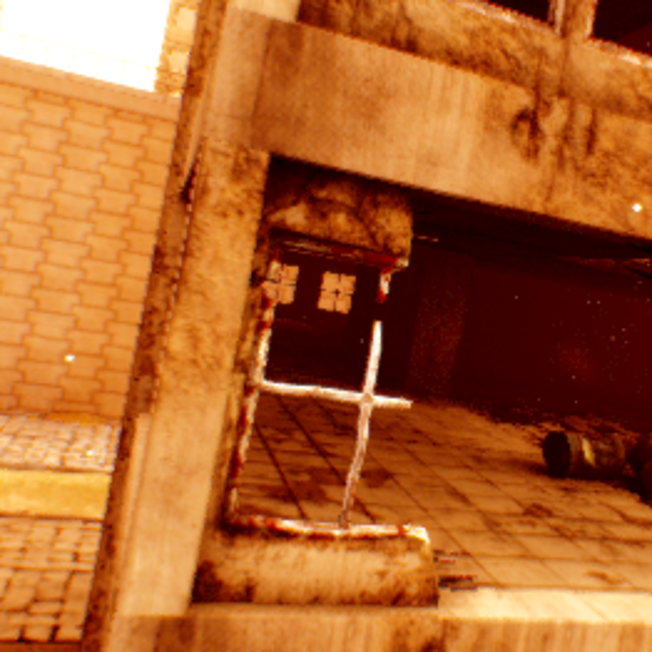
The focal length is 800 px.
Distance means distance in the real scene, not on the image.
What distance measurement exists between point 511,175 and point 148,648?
10.0 ft

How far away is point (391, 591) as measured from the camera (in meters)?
4.57

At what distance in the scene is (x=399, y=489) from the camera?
7458mm

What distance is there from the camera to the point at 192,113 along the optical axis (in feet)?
28.7

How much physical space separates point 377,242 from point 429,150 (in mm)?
577

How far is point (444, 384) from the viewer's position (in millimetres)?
14900

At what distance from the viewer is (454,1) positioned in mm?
4345

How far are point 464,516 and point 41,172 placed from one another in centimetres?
4406

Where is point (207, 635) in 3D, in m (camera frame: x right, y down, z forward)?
(-0.54, 1.53, 4.27)

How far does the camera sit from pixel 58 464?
38.5m

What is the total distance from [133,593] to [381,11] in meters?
3.22

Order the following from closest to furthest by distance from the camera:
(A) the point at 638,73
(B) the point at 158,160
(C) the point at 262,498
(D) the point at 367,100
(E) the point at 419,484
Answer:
(D) the point at 367,100, (A) the point at 638,73, (C) the point at 262,498, (E) the point at 419,484, (B) the point at 158,160

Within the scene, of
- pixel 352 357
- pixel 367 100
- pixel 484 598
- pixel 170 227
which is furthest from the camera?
pixel 352 357

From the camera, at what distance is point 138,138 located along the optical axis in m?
47.2

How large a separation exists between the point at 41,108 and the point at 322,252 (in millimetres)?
45877

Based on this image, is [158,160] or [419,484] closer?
[419,484]

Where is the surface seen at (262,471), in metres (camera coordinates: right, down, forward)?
(-0.49, 1.27, 7.43)

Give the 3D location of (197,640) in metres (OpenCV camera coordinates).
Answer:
(-0.59, 1.55, 4.26)

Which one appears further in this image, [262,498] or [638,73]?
[262,498]

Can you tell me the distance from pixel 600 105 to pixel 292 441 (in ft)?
17.7

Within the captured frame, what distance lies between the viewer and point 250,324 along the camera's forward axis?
4.28m

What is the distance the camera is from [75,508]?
35.4 m

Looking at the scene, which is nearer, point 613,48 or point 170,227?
point 613,48
